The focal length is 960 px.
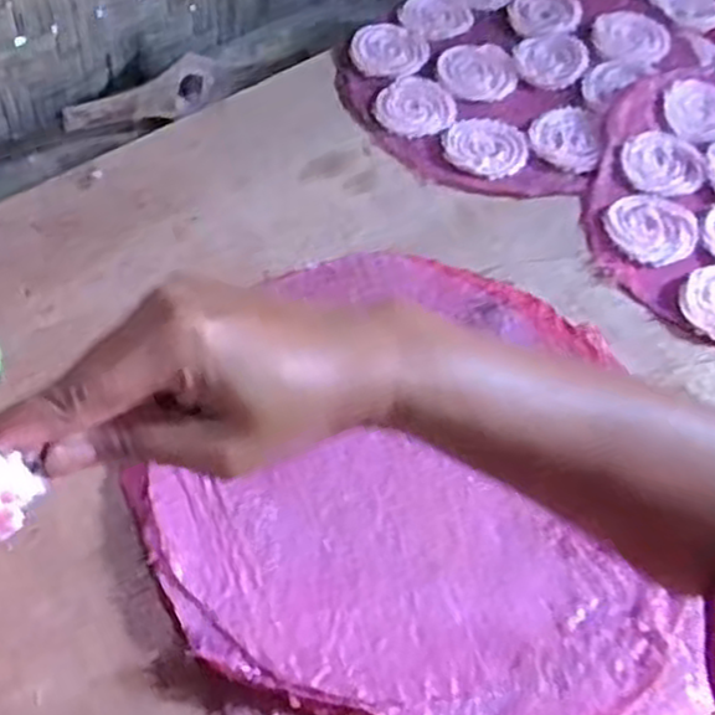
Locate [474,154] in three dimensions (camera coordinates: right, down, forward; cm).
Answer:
(10.7, -19.1, 90.5)

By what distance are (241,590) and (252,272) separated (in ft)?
0.962

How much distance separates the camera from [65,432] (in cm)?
30.6

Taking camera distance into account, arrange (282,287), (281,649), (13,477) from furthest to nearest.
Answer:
1. (282,287)
2. (281,649)
3. (13,477)

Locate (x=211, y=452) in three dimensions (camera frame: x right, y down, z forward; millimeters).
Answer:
(-51, 32, 324)

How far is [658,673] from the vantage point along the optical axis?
2.042 ft

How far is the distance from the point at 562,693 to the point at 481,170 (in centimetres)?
47.6

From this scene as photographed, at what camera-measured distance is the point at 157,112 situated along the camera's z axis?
38.87 inches

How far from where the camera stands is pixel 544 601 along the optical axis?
644mm

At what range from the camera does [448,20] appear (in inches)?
40.41

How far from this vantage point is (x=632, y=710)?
23.98 inches

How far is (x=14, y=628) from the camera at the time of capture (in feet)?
1.986

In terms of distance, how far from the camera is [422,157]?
0.909m

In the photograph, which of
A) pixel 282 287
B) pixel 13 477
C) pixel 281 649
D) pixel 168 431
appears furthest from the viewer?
pixel 282 287

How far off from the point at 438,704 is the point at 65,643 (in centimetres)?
23.8

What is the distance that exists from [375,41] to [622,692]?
0.669 metres

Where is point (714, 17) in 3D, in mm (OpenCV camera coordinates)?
(364, -352, 1017)

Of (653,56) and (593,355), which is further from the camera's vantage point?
(653,56)

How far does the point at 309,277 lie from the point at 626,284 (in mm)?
268

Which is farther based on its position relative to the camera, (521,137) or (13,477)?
(521,137)

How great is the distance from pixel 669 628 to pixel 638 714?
58 millimetres

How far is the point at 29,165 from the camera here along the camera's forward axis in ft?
3.226
